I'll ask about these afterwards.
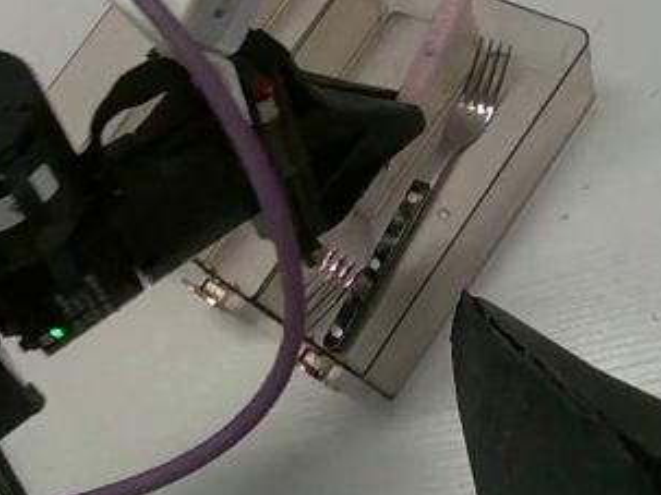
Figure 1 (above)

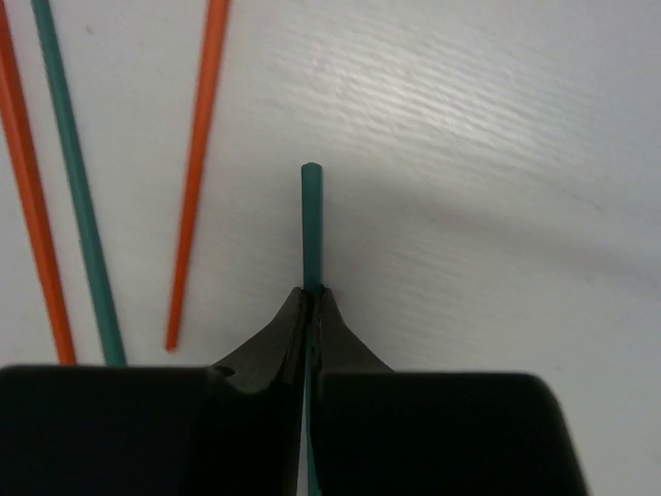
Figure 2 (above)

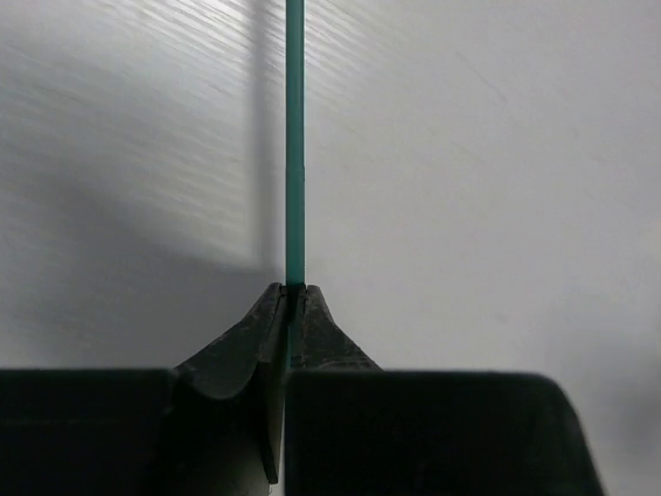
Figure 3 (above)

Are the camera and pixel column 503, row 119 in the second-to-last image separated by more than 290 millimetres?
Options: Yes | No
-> No
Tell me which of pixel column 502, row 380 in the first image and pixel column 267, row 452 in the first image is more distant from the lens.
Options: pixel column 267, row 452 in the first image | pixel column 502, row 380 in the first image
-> pixel column 267, row 452 in the first image
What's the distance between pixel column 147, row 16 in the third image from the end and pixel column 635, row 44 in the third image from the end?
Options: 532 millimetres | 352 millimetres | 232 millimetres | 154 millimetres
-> 352 millimetres
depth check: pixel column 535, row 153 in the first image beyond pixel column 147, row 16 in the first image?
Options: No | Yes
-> Yes
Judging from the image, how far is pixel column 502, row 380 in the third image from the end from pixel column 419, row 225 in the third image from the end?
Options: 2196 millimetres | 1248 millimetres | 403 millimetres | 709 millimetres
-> 403 millimetres
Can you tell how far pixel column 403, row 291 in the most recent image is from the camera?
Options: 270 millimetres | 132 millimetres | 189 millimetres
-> 189 millimetres
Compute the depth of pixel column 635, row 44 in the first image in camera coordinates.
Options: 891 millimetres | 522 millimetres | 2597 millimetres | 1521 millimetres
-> 522 millimetres
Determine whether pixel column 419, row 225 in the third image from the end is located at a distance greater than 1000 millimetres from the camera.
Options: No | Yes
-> No
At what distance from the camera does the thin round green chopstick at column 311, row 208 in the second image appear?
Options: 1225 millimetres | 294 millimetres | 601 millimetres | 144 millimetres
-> 144 millimetres
